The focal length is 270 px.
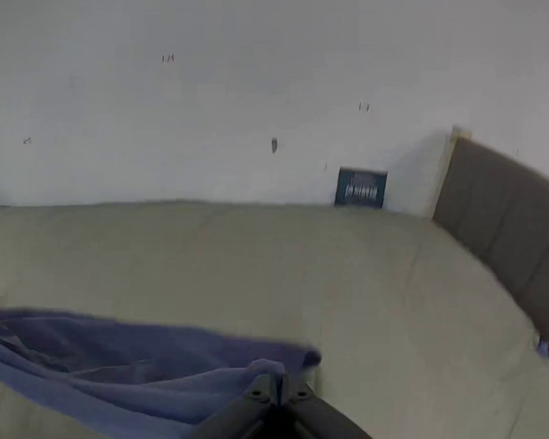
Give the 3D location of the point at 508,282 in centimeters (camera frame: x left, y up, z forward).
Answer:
(-53.7, -12.2, 45.8)

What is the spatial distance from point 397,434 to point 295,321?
22.7 cm

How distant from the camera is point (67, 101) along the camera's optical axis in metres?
0.734

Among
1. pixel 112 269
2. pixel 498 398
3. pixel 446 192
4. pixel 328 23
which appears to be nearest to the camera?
pixel 498 398

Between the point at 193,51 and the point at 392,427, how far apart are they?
38.64 inches

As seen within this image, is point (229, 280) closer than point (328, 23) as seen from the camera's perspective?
Yes

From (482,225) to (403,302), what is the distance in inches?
15.03

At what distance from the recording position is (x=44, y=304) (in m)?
0.384

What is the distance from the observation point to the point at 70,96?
0.729 meters

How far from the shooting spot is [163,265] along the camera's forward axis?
1.703 ft

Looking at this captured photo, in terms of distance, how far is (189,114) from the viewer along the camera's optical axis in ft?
2.655

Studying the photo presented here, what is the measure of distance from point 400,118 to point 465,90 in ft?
0.996

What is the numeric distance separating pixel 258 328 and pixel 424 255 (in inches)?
16.65

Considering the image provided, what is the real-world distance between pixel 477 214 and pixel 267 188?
0.668 metres

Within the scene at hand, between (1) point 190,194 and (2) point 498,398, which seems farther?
(1) point 190,194

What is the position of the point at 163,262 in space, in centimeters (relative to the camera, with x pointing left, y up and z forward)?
(23.1, -8.4, 52.9)

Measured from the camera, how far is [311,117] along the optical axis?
83.4 centimetres

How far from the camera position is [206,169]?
0.895 meters

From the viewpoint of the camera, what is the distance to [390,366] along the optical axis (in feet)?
1.059

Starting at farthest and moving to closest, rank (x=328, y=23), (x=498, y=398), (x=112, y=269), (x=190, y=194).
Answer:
(x=190, y=194) > (x=328, y=23) > (x=112, y=269) > (x=498, y=398)

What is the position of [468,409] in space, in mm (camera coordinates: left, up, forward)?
(-267, -248, 242)

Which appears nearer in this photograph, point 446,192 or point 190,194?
point 446,192

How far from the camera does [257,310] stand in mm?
423
